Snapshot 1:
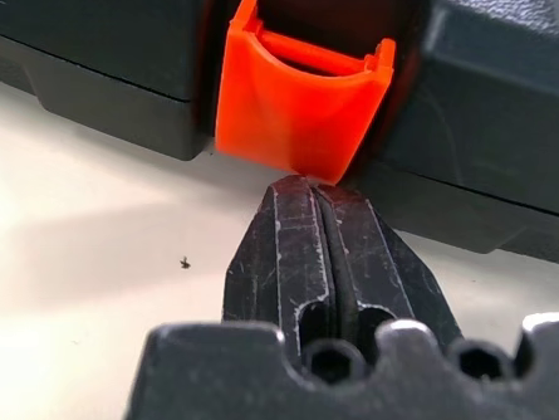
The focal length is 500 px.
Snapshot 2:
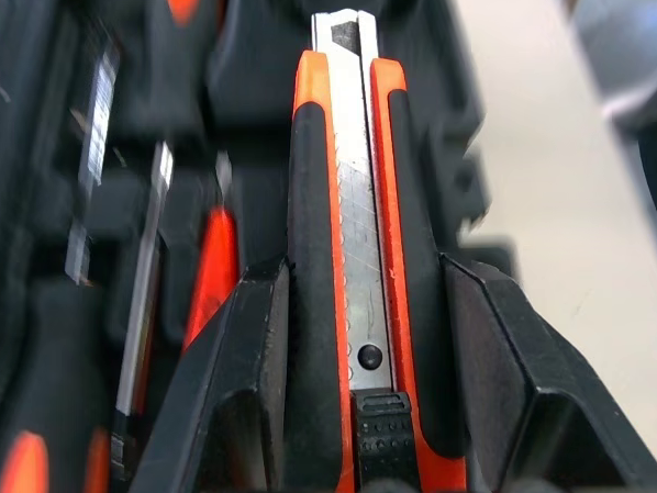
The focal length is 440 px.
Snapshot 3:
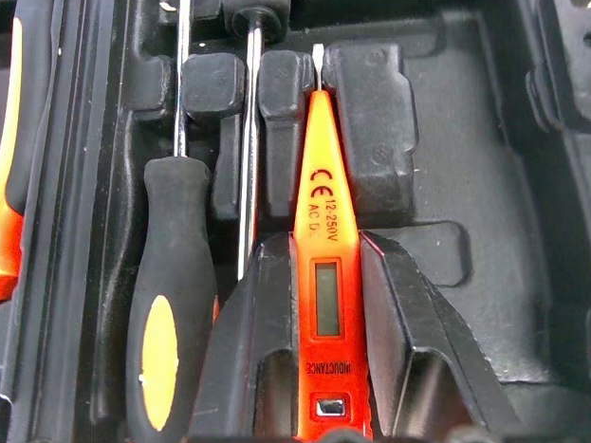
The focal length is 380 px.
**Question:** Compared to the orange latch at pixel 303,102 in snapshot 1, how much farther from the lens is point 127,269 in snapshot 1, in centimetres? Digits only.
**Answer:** 3.3

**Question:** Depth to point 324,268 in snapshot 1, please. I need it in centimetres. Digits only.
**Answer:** 6.7

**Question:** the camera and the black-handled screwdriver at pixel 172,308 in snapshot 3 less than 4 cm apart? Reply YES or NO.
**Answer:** NO

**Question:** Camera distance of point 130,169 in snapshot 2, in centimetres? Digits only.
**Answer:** 13.5

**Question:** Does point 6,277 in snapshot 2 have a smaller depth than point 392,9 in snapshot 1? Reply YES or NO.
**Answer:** NO

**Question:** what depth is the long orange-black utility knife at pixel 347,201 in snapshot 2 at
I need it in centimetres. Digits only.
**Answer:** 11.7

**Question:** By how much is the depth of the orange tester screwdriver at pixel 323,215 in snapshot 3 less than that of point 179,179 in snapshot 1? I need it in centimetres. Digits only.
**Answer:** 2.4

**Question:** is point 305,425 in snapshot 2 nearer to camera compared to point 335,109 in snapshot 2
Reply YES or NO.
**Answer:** YES

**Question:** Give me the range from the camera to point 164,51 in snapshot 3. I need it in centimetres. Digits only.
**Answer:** 12.3

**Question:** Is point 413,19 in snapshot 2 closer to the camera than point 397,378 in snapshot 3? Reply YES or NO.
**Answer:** NO

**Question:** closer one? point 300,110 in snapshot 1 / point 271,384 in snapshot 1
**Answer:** point 271,384 in snapshot 1

